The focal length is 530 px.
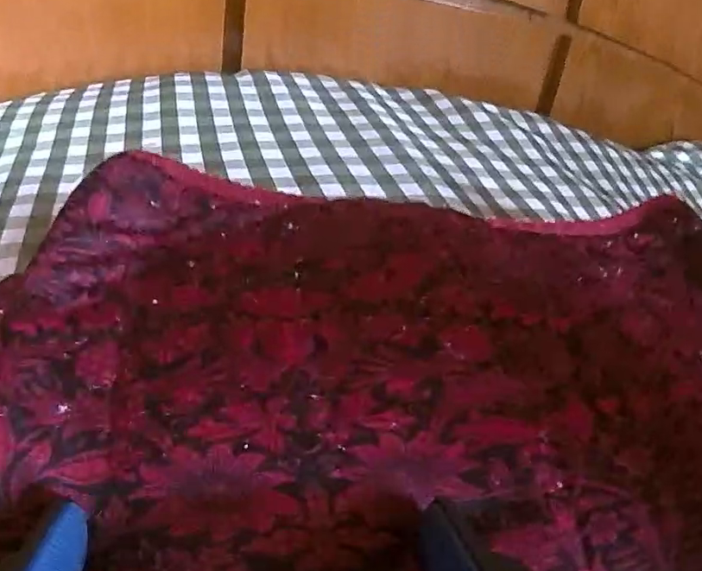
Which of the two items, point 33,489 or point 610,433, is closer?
point 33,489

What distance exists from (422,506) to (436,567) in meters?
0.022

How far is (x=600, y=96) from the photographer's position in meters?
0.620

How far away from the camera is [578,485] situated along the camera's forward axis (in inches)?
5.19

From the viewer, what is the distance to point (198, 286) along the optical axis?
0.165 m

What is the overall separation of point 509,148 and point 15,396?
0.477 m

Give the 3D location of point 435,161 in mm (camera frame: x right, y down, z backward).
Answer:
(73, -104, -430)

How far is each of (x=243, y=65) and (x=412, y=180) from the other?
218mm

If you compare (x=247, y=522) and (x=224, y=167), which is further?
(x=224, y=167)

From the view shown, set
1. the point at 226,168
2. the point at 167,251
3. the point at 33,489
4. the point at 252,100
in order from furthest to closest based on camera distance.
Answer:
the point at 252,100 > the point at 226,168 > the point at 167,251 > the point at 33,489

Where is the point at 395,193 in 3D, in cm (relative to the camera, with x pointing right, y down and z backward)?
(3.2, -6.5, -36.9)

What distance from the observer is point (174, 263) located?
17.3cm

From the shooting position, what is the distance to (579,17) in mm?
538

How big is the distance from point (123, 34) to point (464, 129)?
33.3 cm

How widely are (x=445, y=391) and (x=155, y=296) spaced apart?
0.094m

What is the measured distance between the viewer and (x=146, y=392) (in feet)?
0.427

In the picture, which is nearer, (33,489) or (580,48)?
(33,489)

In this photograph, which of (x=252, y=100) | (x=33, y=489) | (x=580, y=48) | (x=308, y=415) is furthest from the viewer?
(x=580, y=48)

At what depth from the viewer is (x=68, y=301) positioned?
5.80 inches

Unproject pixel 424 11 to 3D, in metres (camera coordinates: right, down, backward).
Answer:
(0.087, -0.284, -0.493)

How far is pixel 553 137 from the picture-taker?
53.6 centimetres

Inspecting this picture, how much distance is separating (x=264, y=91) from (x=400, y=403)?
1.284 feet

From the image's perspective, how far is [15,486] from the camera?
3.88 inches
